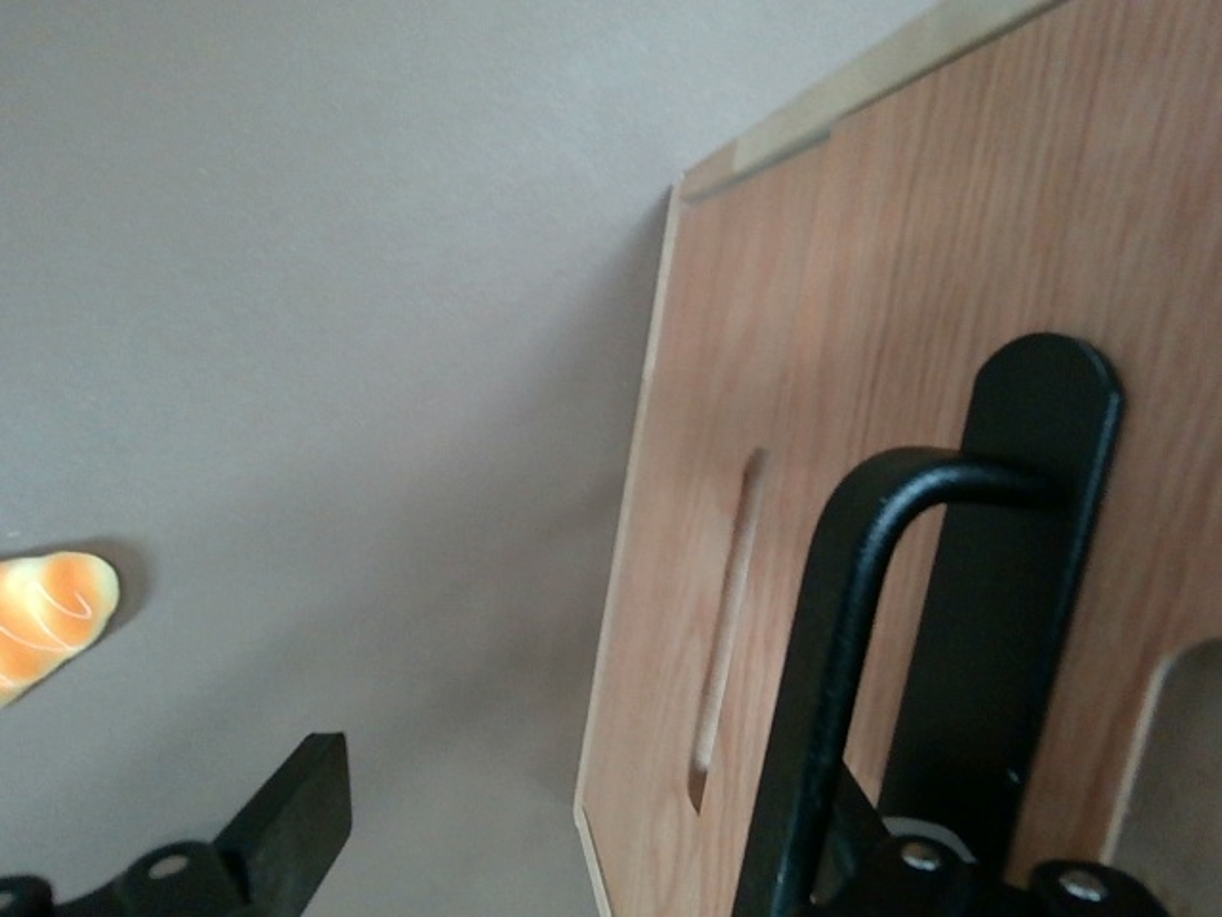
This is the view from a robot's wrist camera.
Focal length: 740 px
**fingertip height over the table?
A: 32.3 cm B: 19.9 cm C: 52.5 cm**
B

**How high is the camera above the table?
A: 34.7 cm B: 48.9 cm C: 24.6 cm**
A

